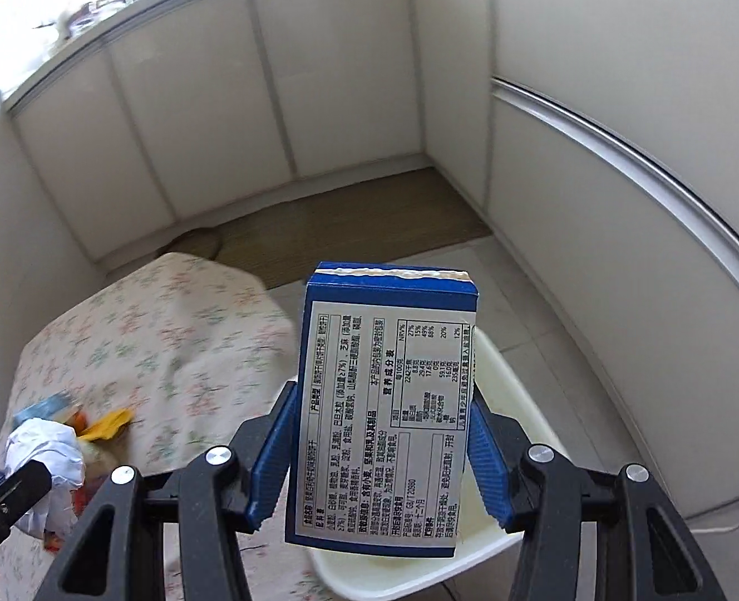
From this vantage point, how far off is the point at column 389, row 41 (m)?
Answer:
0.716 m
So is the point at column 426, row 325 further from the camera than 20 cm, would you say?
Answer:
no
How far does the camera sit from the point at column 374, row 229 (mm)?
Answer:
892 mm
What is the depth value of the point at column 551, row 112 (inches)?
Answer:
15.6 in
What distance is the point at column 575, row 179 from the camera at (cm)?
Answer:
40.2 cm
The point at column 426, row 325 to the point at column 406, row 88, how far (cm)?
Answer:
94.5 cm
